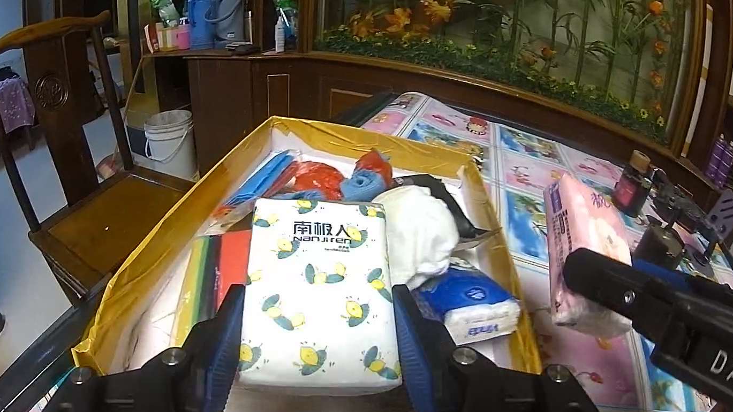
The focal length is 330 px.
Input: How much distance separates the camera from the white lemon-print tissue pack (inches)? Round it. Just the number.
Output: 4
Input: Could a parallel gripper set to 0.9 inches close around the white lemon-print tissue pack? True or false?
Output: False
